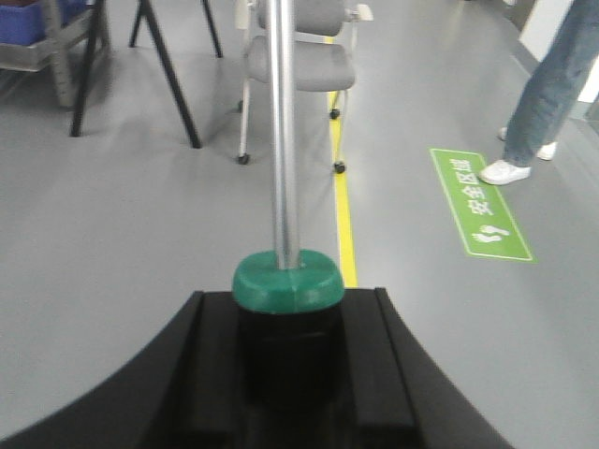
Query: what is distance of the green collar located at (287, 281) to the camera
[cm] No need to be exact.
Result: 10 cm.
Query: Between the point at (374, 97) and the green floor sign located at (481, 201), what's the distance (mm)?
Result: 960 mm.
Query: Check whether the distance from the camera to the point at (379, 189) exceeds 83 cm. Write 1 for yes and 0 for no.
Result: 1
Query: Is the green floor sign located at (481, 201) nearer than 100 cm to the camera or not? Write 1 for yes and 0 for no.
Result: 0
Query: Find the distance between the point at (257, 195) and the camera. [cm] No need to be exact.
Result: 191 cm.
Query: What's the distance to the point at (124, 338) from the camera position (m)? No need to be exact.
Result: 1.36 m.
